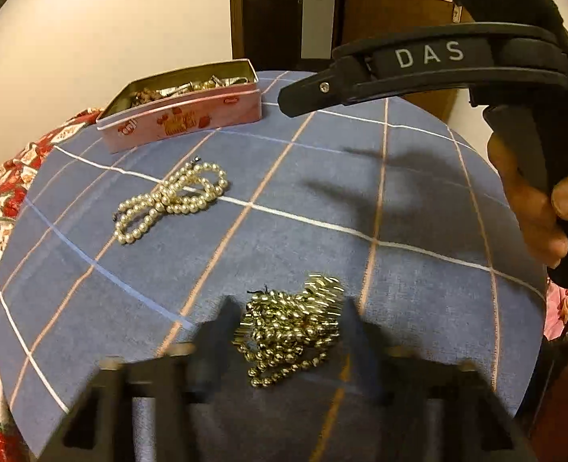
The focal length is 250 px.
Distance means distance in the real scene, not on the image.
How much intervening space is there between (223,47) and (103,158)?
1.266 meters

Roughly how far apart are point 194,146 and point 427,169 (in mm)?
237

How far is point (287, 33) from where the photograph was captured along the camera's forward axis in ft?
7.494

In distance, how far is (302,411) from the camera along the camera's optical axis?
9.0cm

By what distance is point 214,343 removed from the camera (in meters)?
0.081

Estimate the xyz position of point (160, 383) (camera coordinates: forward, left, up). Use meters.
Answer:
(0.058, 0.038, -0.047)

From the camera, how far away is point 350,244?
152 millimetres

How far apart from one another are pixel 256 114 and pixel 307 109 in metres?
0.172

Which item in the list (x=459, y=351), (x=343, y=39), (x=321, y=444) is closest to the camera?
(x=321, y=444)

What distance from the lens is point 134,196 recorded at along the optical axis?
0.187m

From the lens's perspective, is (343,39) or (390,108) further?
(343,39)

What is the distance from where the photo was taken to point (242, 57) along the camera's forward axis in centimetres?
116.4

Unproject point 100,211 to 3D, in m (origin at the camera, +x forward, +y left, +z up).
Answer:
(0.176, 0.164, 0.019)

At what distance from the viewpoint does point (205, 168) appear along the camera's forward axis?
19.0 cm

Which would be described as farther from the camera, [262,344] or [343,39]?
[343,39]

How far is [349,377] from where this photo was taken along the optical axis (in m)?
0.101

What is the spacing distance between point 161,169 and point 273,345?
189 mm

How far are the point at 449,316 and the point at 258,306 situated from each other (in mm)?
112

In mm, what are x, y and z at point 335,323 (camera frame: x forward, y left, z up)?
(115, -26, -46)

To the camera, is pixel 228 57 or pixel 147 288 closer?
pixel 147 288

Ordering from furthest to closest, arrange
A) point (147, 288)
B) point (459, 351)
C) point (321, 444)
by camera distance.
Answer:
point (147, 288) > point (459, 351) > point (321, 444)

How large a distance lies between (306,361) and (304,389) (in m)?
0.014

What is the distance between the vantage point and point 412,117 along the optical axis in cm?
28.2
